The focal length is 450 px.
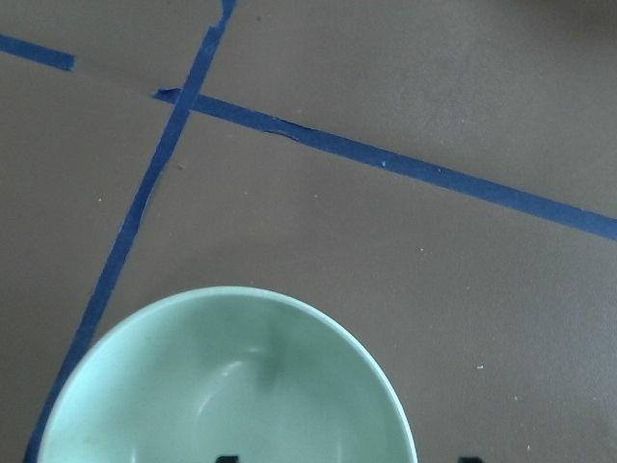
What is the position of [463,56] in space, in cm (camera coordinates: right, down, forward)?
(8.1, -9.2, 23.6)

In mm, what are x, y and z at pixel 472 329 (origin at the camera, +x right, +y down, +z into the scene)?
(77, 47, 211)

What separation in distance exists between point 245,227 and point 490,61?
155 millimetres

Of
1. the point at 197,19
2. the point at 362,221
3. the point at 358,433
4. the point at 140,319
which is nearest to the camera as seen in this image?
the point at 140,319

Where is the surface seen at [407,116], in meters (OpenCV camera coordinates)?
(0.051, -0.059, 0.232)

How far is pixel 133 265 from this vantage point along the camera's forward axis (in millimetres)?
229

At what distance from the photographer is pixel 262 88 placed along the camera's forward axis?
241 mm

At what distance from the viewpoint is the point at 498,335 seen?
209 mm

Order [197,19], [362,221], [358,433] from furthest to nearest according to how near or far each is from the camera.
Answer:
[197,19]
[362,221]
[358,433]

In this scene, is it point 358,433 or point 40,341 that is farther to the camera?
point 40,341

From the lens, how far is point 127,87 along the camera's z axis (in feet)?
0.81

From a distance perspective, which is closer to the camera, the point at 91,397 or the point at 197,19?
the point at 91,397

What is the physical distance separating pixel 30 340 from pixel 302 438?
5.73 inches

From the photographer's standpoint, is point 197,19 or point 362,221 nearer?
point 362,221

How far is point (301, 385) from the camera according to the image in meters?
0.21

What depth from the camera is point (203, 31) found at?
251 mm

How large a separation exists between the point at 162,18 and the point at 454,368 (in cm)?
24.4

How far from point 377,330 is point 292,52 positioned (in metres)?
0.15

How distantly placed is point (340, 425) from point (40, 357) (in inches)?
6.03

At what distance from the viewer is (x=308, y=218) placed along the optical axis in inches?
8.91

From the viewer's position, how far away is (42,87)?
25.2 centimetres

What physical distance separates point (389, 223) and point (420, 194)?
0.071ft

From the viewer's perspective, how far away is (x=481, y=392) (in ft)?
0.67
